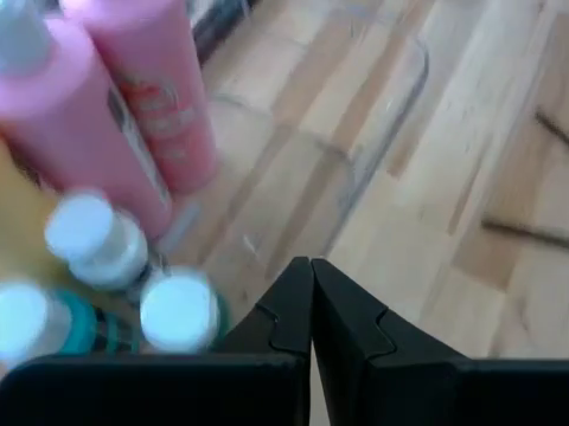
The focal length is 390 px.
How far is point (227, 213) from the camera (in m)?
0.267
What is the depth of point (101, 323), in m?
0.177
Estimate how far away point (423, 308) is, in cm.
24.0
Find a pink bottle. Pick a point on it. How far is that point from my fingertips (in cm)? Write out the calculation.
Where the fingertips would meet: at (310, 283), depth ≈ 11.0 cm
Pink bottle: at (31, 78), depth ≈ 13.0 cm
Ahead = object depth - fingertip depth = 13.0 - 11.0 = 2.0 cm
Right of the fingertips ≈ -9.3 cm
Down from the fingertips ≈ -6.6 cm
Straight-line distance = √(ahead² + right² + down²) = √(2.0² + (-9.3)² + (-6.6)²) = 11.6 cm
